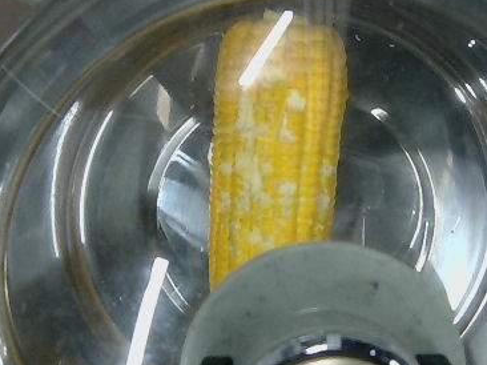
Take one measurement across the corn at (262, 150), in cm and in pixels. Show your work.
Real span ≈ 4.9 cm
Edge pixels: (212, 148), (339, 154)
Span in pixels = √((339 − 212)² + (154 − 148)²) = 127 px
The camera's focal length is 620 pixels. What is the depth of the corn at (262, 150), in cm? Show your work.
Depth = focal length × real span / span in pixels = 620 × 4.9 / 127 = 23.9 cm
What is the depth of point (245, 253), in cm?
23.8
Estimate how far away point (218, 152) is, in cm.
23.4
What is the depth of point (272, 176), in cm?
23.0
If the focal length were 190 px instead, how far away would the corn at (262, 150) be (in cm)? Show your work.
Depth = focal length × real span / span in pixels = 190 × 4.9 / 127 = 7.3 cm
